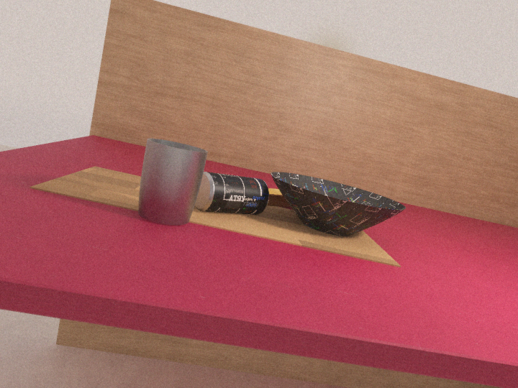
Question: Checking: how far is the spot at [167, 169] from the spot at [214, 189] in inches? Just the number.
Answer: 4.8

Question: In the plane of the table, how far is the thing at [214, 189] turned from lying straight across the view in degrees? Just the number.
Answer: 36

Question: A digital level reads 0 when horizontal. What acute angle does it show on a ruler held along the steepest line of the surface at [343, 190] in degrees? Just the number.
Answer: 50

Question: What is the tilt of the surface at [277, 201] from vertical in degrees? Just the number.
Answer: 0

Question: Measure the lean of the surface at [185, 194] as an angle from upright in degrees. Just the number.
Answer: 3

